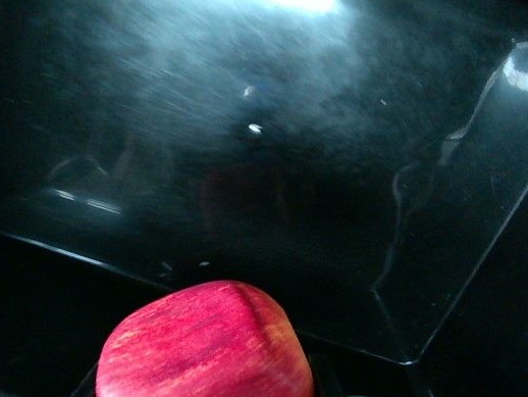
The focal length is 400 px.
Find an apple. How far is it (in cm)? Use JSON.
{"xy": [203, 378], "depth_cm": 12.0}
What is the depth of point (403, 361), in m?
0.256
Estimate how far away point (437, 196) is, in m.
0.216
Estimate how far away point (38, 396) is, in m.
0.172
